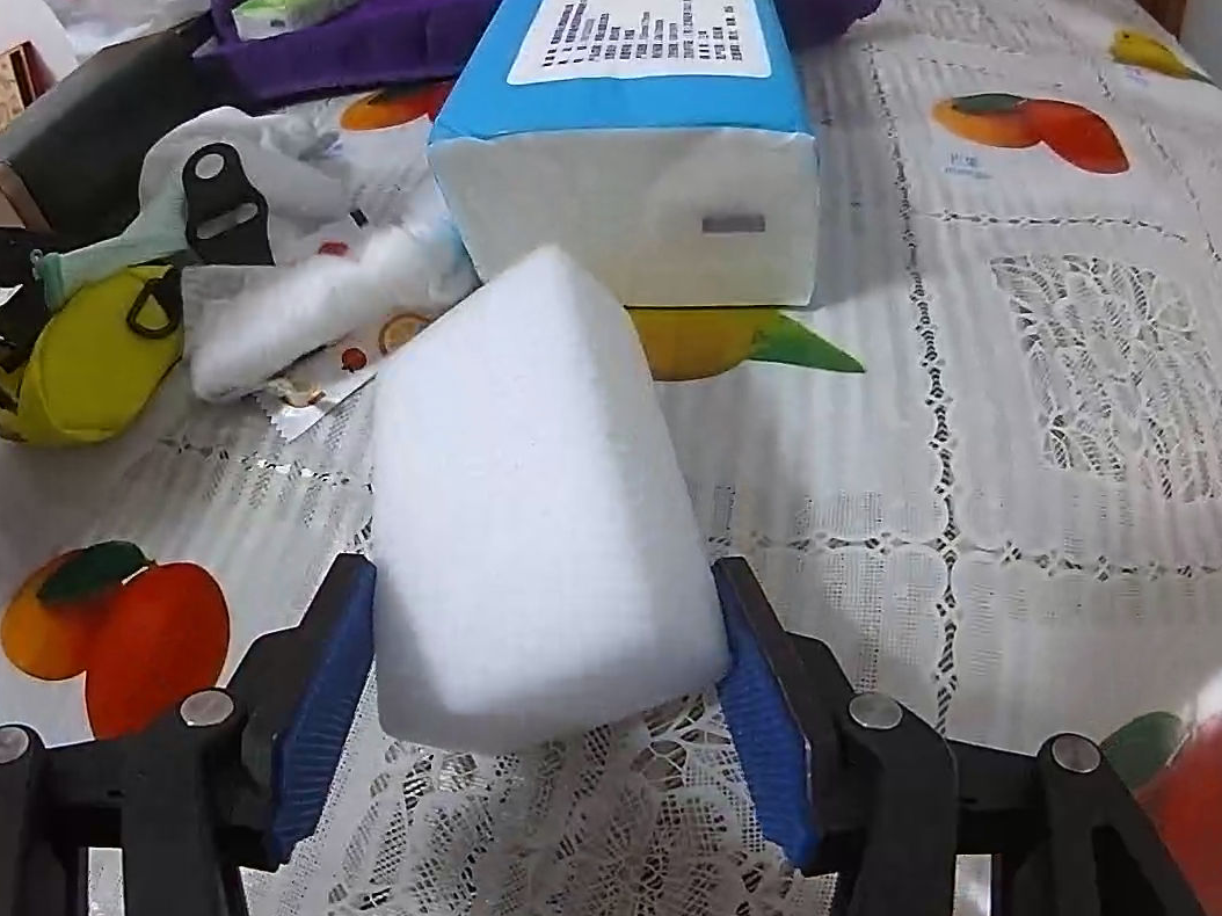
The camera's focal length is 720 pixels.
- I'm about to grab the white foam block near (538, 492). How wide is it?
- 0.053 metres.
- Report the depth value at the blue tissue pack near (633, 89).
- 0.151 metres.
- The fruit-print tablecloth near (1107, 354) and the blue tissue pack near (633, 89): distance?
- 0.141 metres.
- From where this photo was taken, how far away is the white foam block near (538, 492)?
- 0.104 metres.
